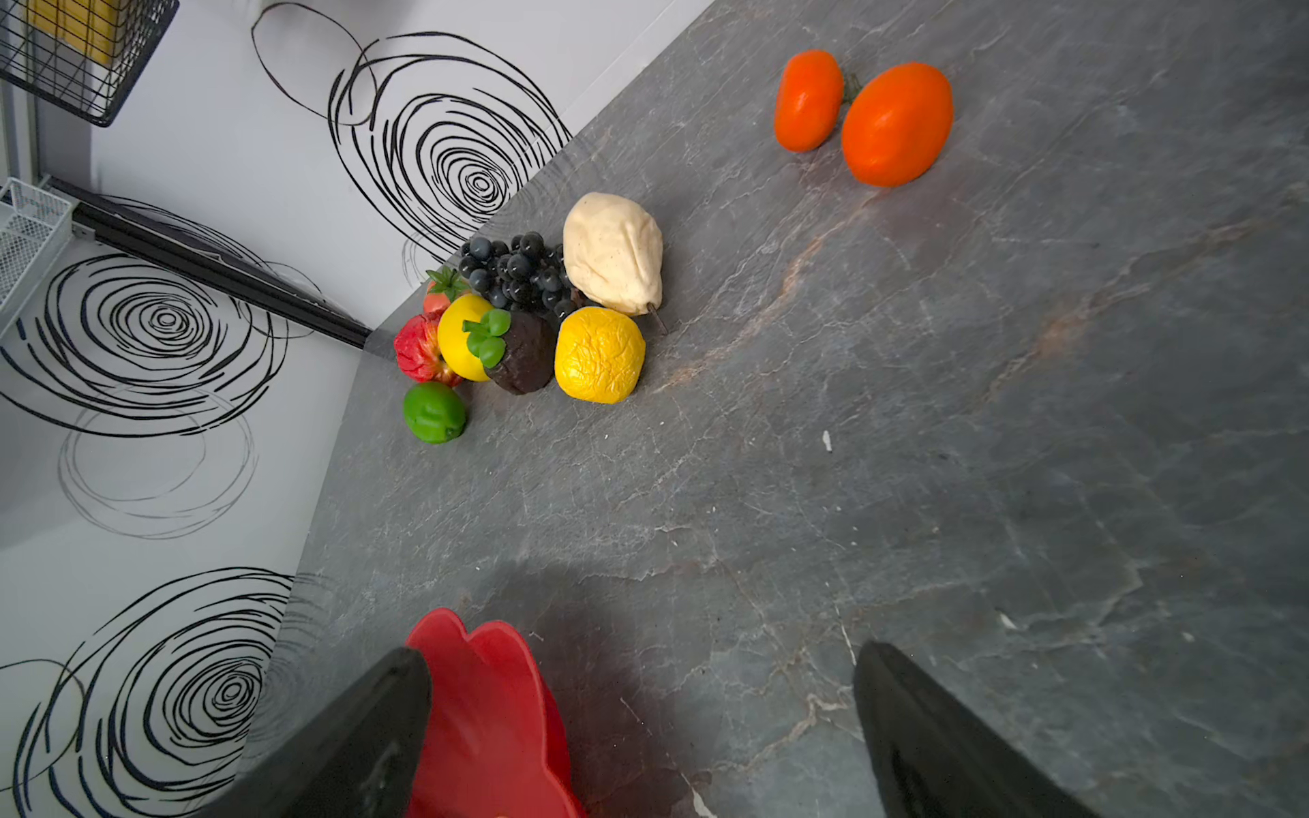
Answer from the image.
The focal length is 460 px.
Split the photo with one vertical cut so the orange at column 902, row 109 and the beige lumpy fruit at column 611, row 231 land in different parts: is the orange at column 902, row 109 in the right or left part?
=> right
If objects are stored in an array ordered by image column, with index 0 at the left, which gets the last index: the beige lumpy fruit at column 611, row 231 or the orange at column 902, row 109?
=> the orange
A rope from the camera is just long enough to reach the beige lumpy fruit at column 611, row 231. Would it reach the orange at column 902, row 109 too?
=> yes
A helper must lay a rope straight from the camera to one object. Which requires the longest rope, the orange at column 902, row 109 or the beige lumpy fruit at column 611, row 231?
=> the beige lumpy fruit
